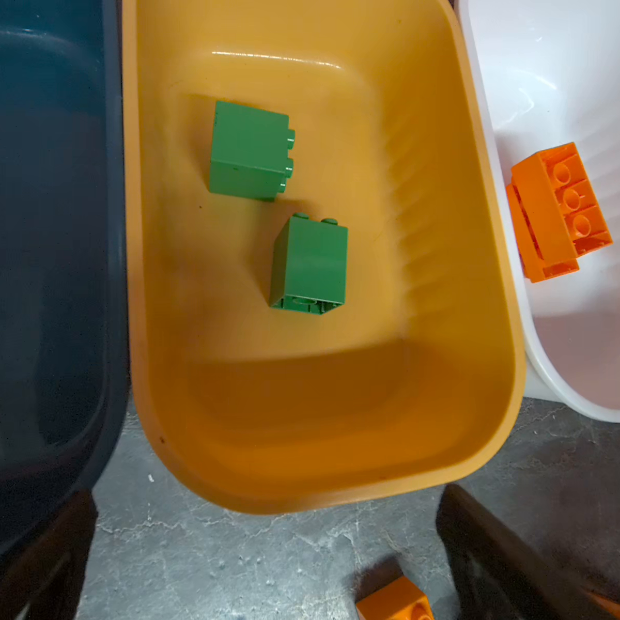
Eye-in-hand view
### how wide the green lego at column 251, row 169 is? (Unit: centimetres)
roughly 3.8 centimetres

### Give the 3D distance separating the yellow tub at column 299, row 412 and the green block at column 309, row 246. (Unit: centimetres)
roughly 8.3 centimetres

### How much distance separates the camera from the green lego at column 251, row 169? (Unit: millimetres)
roughly 178 millimetres

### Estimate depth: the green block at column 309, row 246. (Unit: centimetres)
roughly 17.4 centimetres

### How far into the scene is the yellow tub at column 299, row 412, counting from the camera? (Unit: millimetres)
roughly 190 millimetres

